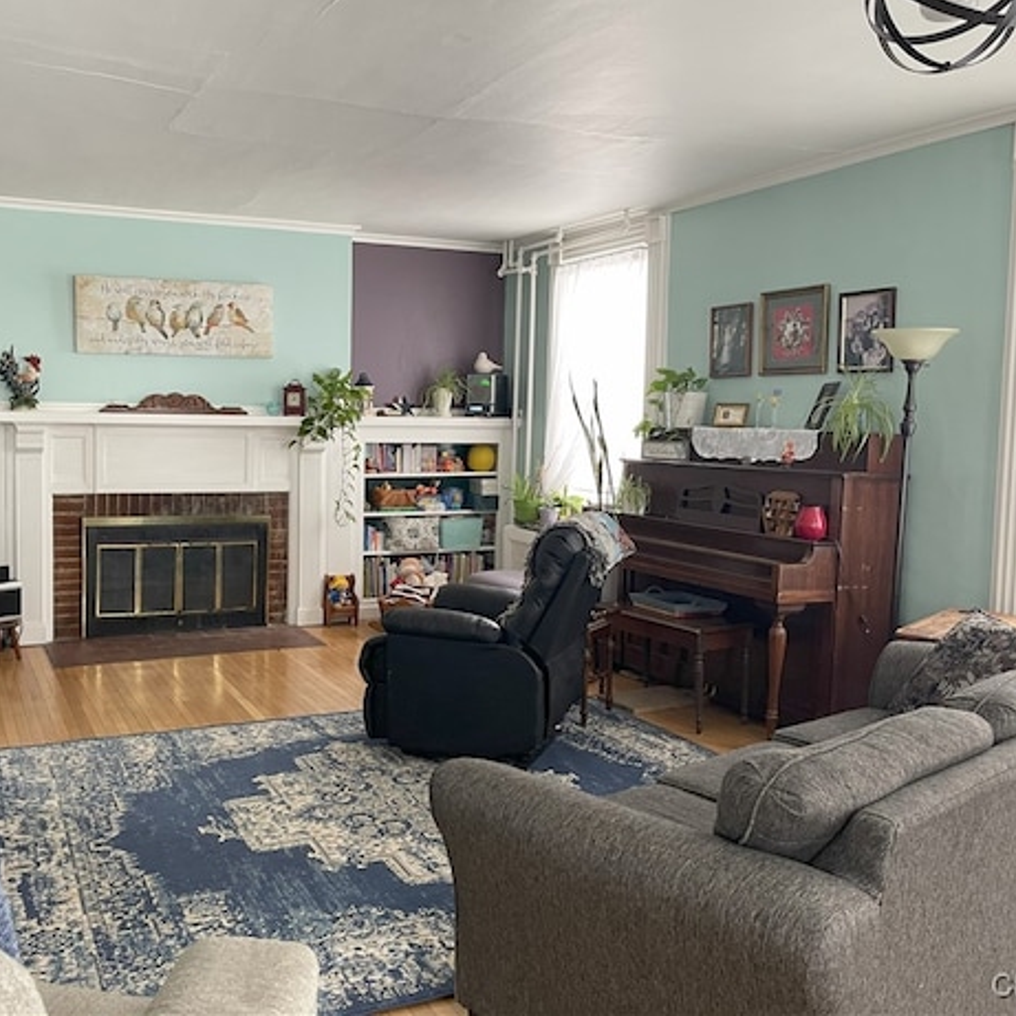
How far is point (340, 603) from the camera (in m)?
6.98
